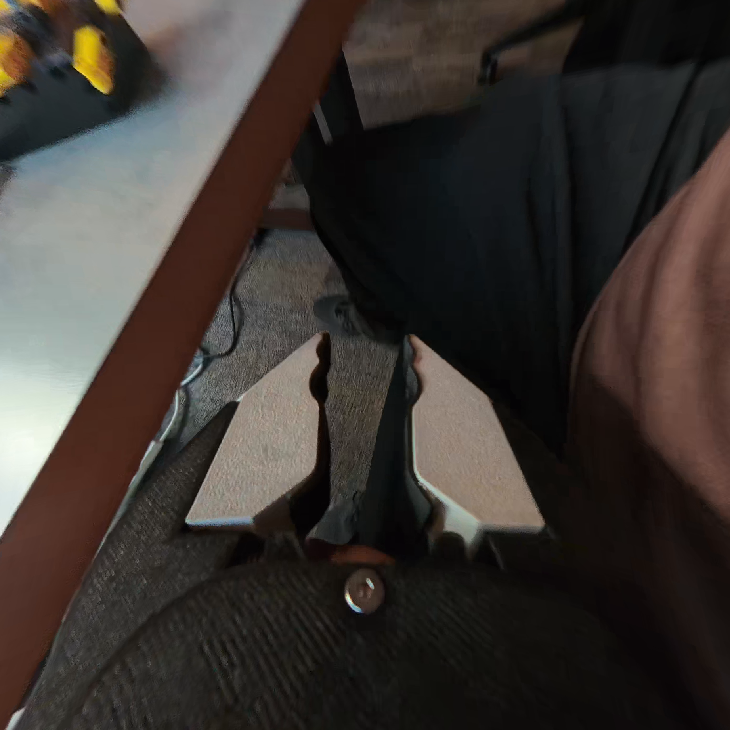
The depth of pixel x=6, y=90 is 14 centimeters.
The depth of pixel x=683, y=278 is 10 centimeters.
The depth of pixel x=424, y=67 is 112 centimeters.
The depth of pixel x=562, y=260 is 17 centimeters.
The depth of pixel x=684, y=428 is 10 centimeters.
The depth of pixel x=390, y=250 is 23 centimeters.
